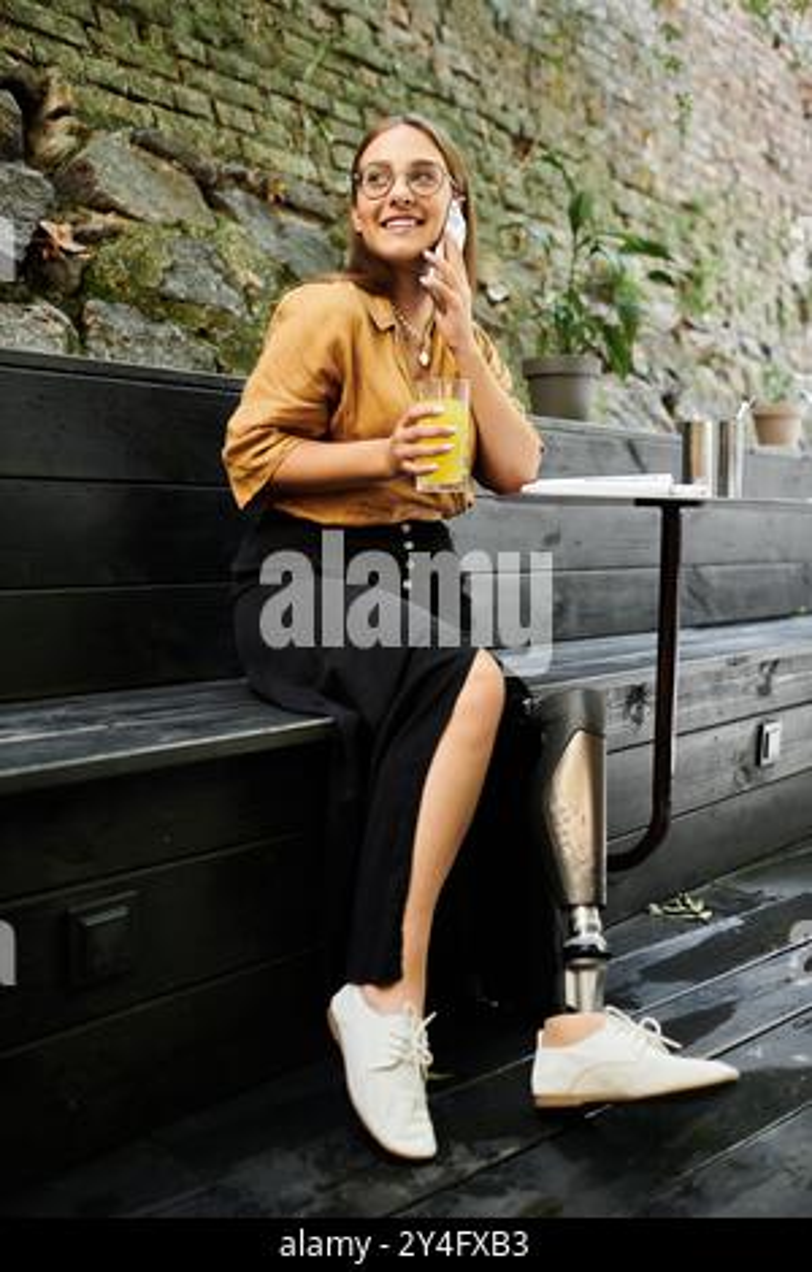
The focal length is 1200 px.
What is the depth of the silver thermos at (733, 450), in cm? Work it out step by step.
Edges: (742, 401), (734, 499)
Real size across the line of sight: about 21.7 cm
Size in the image = sqrt((742 - 734)^2 + (499 - 401)^2) = 98 px
Distance from the camera = focal length * real size / size in the image = 1200 * 21.7 / 98 = 265.7 cm
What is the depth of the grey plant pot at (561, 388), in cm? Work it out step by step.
Edges: (522, 372), (601, 372)
Real size across the line of sight: about 21.4 cm
Size in the image = 601 - 522 = 79 px
Distance from the camera = focal length * real size / size in the image = 1200 * 21.4 / 79 = 325.1 cm
